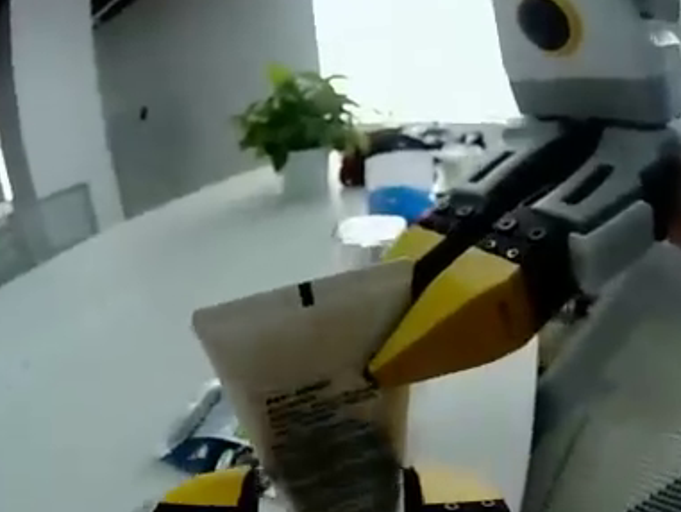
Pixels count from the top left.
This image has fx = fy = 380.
Operator: I need the actual distance from point (111, 204) to point (238, 507), not the on-screen one. In inches, please. Number only.
Robot: 119.2
Operator: I need the actual distance from point (58, 58) to point (513, 131), not the on-screen one. In inches, please. Number only.
Robot: 116.3
Operator: I need the actual distance from point (227, 362) to point (615, 158), not the on-screen one. In inches, please. Number only.
Robot: 5.4
Operator: What's the z-distance of point (513, 131) from the camera, in inches? Number only.
Robot: 5.9
Operator: Tell me the distance from the viewpoint to point (238, 507). In inches, please. Number only.
Robot: 3.0
Operator: Checking: how far is point (227, 362) from my camera right now, in inches? Number only.
Robot: 3.7
